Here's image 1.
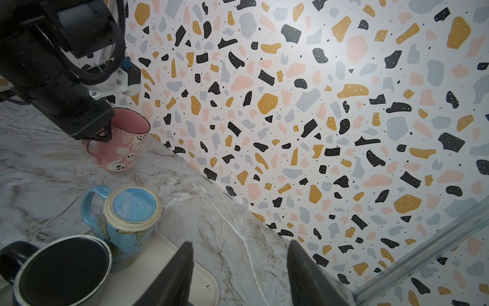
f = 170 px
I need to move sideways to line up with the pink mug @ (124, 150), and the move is 25.0 centimetres to the left.
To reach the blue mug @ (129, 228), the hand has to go left.
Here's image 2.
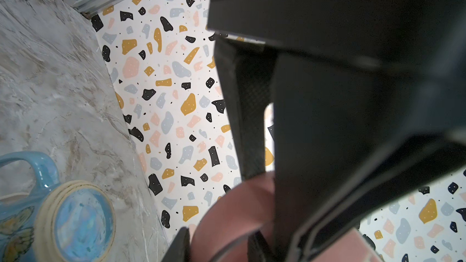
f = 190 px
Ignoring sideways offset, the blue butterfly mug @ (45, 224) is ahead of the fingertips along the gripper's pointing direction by 3.8 centimetres.
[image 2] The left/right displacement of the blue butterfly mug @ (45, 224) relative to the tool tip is 13.4 centimetres to the left.
